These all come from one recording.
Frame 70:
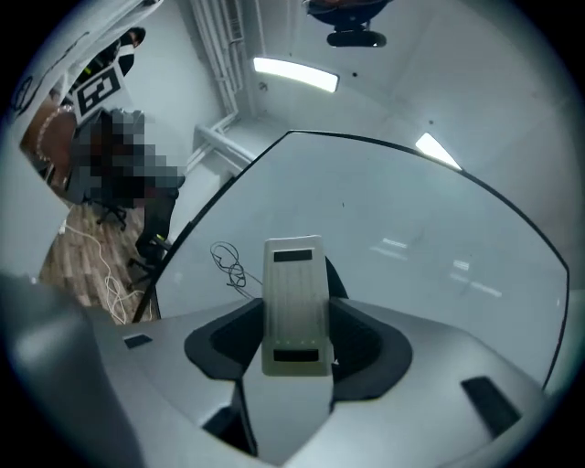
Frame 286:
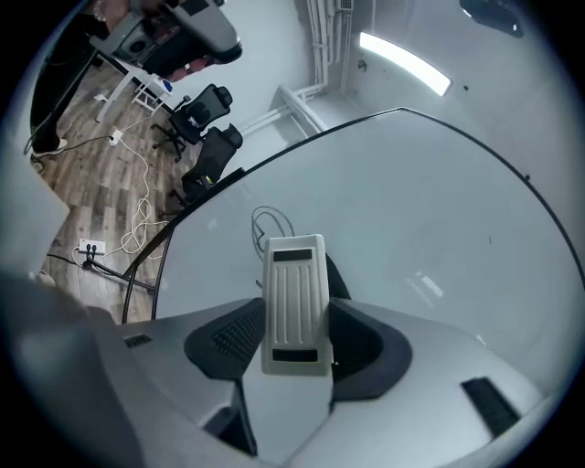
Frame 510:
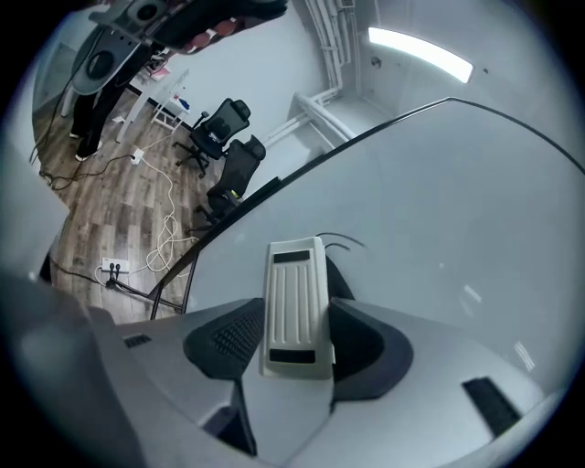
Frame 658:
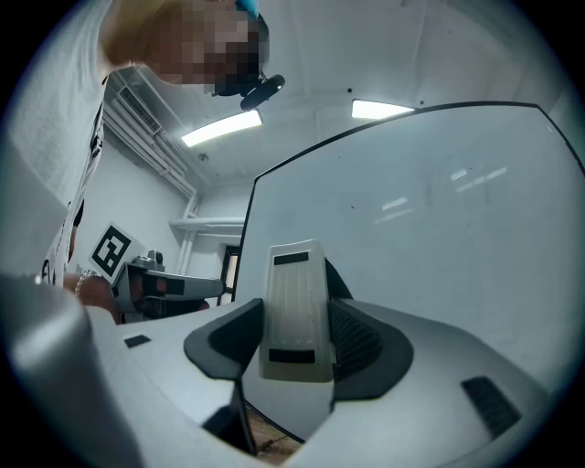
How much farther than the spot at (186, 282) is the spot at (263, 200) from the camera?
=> 0.39m
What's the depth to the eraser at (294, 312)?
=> 0.10m
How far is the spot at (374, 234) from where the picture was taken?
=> 0.25m
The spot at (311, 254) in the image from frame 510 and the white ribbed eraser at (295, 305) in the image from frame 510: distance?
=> 0.04m
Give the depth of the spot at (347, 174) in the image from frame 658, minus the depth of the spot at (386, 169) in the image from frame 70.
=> 0.05m
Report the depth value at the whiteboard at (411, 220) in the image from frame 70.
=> 0.21m
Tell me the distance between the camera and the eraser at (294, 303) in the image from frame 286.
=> 0.09m
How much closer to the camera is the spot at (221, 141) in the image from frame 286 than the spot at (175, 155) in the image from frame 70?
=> 0.80m
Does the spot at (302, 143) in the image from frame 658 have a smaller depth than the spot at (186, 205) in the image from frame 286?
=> No
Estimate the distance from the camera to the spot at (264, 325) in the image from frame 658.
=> 0.09m
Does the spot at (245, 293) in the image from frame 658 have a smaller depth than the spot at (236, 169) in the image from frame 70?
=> Yes
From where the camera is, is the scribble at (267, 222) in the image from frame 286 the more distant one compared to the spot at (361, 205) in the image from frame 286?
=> Yes
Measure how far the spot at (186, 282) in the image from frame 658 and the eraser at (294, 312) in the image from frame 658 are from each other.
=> 0.13m
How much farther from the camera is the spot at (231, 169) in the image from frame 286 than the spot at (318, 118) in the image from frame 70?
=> 0.37m
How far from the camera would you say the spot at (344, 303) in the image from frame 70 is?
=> 0.08m
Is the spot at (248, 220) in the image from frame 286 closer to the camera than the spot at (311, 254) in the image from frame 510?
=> No
